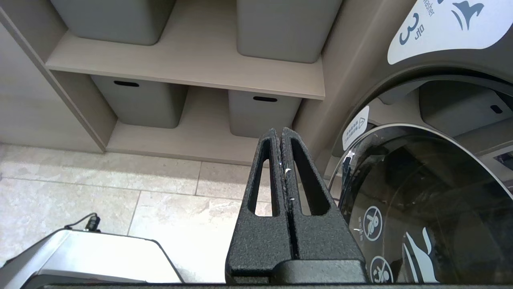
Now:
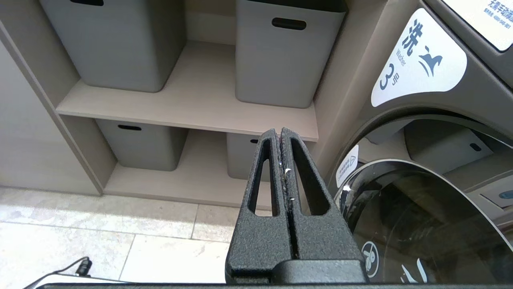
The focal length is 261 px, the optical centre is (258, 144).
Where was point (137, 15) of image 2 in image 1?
out of view
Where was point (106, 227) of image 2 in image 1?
[112, 183]
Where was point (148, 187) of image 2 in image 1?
[150, 145]
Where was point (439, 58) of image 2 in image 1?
[479, 6]
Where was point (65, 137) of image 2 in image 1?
[60, 95]
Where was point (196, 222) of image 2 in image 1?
[200, 179]
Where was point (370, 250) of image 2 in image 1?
[374, 215]
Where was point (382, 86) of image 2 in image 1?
[402, 41]
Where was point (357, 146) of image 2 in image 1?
[367, 107]
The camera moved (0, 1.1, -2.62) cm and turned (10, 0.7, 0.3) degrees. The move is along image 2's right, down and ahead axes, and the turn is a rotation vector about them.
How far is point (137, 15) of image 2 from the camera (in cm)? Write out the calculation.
Match in image 1: out of view, so can't triangulate
Depth ~ 58.6 cm
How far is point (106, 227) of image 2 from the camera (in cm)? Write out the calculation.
Match in image 1: (112, 183)
Lens distortion: small
Without the rotation = (112, 183) rotated by (-10, -0.7, -0.3) degrees = (102, 233)
Parallax in y = 233 - 227 = 6 px, too small to triangulate
Depth ~ 92.5 cm
